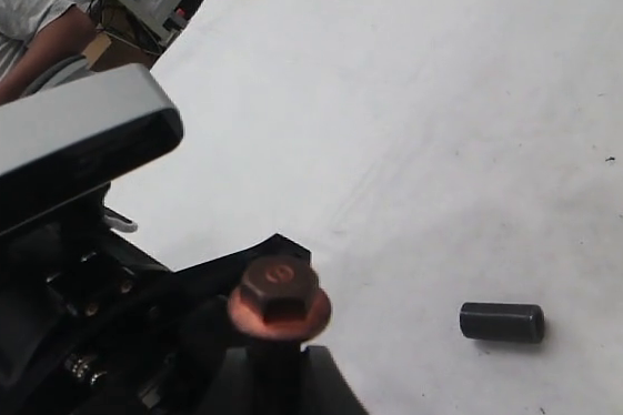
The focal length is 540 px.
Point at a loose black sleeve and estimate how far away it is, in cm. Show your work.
Location: (501, 320)
Opposite edges: (501, 341), (503, 303)
Span in the image = √((503 - 501)² + (341 - 303)²) = 38 px
True span ≈ 1.7 cm
Distance from the camera = focal length · true span / span in the image = 540 · 1.7 / 38 = 24.2 cm
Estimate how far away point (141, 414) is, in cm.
12.8
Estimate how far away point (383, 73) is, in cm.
39.3
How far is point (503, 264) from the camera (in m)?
0.28
